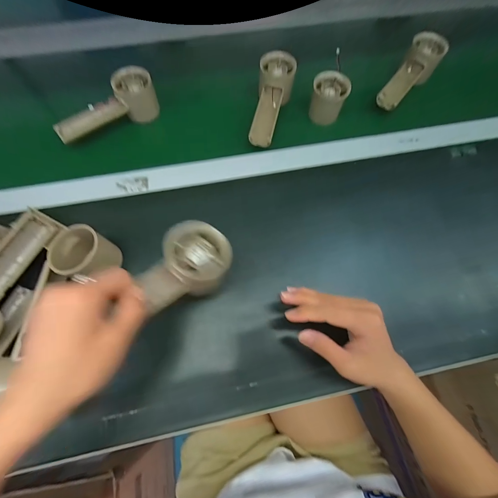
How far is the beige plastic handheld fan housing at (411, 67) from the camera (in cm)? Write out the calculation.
Endpoints: (437, 33), (386, 110)
Real span ≈ 15.4 cm
Span in the image = sqrt((437 - 386)^2 + (110 - 33)^2) = 92 px
Focal length ≈ 260 px
Depth = focal length * real span / span in the image = 260 * 15.4 / 92 = 43.5 cm
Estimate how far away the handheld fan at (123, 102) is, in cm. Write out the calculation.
Endpoints: (53, 127), (158, 99)
Real span ≈ 16.6 cm
Span in the image = sqrt((158 - 53)^2 + (127 - 99)^2) = 109 px
Depth = focal length * real span / span in the image = 260 * 16.6 / 109 = 39.6 cm
